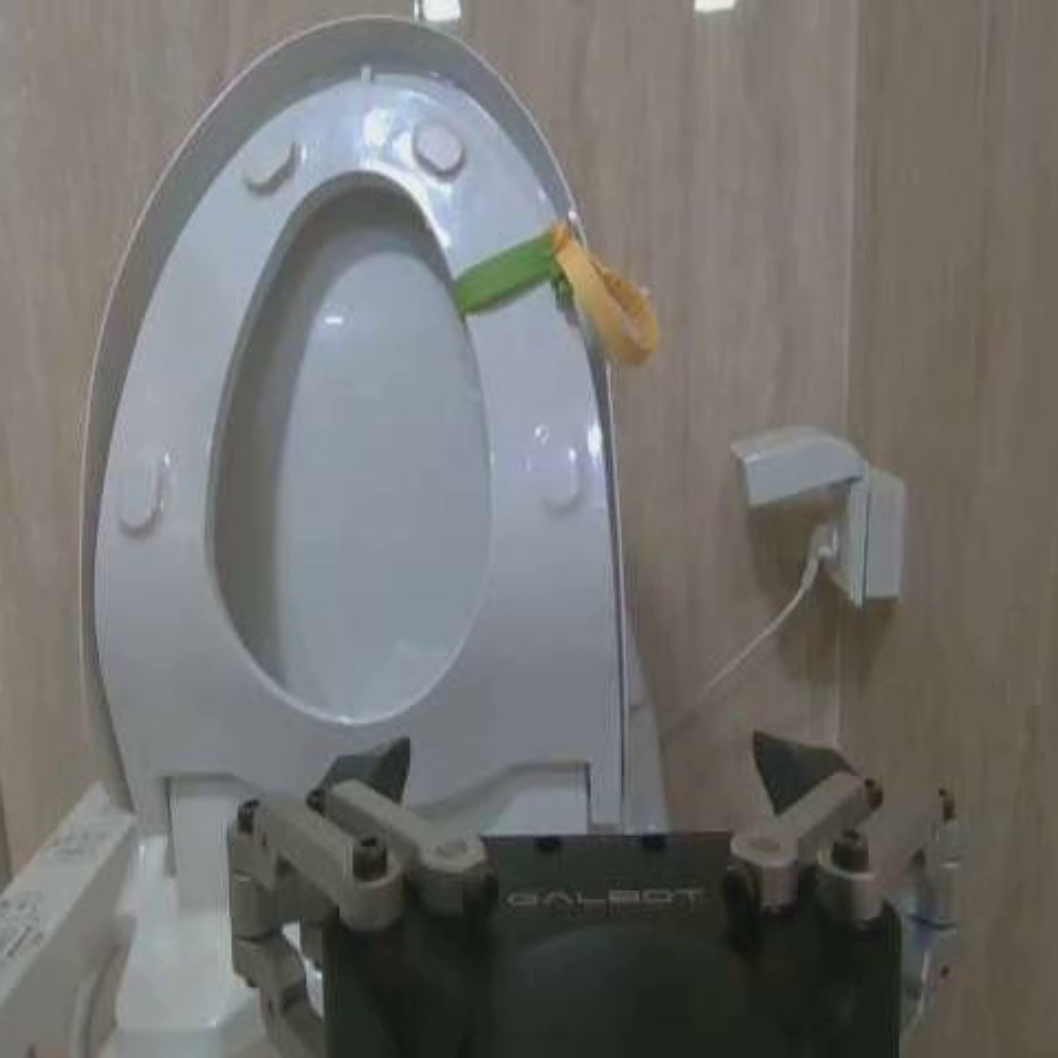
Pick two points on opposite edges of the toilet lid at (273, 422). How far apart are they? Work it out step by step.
Real size ≈ 36.6 cm
Edges: (88, 424), (606, 421)
Size in pixels = √((606 - 88)² + (424 - 421)²) = 518 px
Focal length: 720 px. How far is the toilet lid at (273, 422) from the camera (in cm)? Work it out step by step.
Distance = focal length · real size / size in pixels = 720 · 36.6 / 518 = 50.9 cm
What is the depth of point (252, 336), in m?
0.515
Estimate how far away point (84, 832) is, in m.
0.575
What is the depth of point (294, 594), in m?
0.532
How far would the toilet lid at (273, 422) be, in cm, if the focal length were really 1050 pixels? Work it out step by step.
Distance = focal length · real size / size in pixels = 1050 · 36.6 / 518 = 74.2 cm
